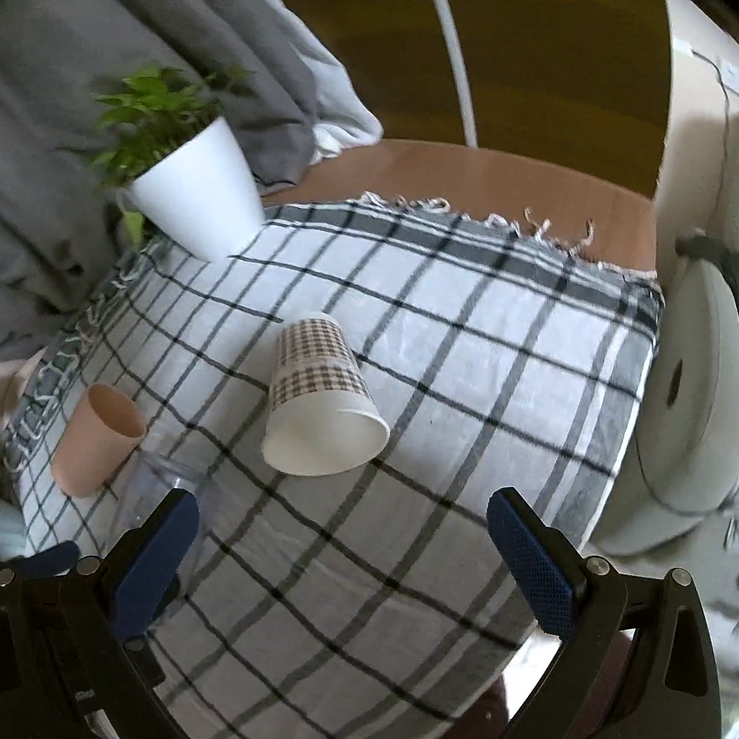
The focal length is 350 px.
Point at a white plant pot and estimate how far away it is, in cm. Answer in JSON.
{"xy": [199, 196], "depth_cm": 30.2}
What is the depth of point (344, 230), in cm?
33.3
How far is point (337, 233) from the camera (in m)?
0.334
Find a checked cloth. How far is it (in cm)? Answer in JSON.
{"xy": [354, 604], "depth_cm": 18.3}
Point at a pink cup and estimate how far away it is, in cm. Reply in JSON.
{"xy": [104, 430], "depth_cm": 24.7}
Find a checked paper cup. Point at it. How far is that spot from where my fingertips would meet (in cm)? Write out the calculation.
Where the fingertips would meet: at (345, 486), depth ≈ 12.9 cm
Checked paper cup: at (326, 427), depth ≈ 18.4 cm
Forward = object depth − fingertip depth = 18.4 − 12.9 = 5.5 cm
Right of the fingertips ≈ -1.0 cm
Down from the fingertips ≈ -1.7 cm
Distance = √(forward² + right² + down²) = √(5.5² + (-1.0)² + (-1.7)²) = 5.8 cm
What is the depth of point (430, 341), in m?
0.246
